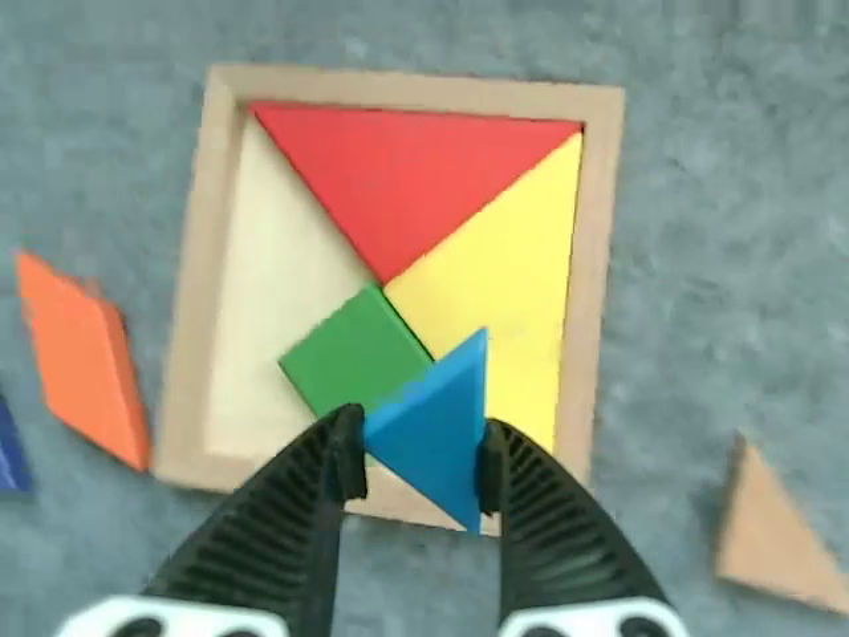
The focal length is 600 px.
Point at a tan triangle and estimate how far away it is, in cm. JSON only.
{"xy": [776, 532], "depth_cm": 14.1}
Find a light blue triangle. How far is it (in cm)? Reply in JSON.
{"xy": [431, 405], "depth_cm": 11.3}
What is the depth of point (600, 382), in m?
0.159
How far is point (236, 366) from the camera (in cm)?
17.3
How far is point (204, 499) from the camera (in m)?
0.175
